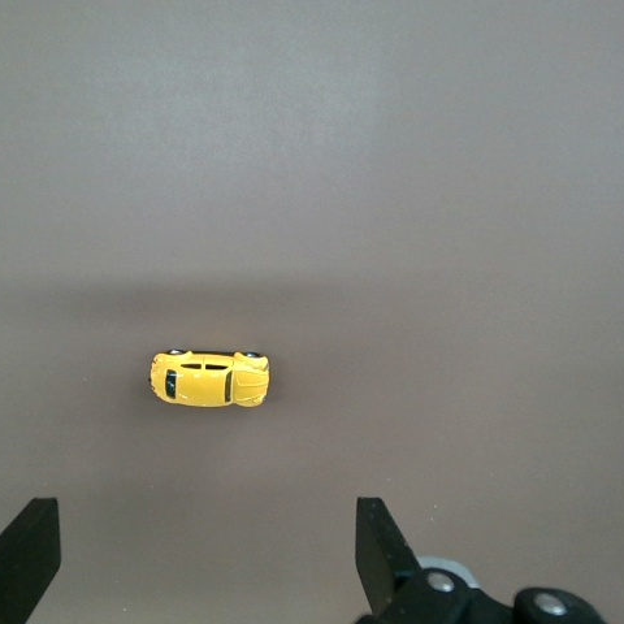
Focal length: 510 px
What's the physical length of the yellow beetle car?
10.2cm.
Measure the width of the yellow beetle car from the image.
4.6cm.
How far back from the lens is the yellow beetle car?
41.7cm.
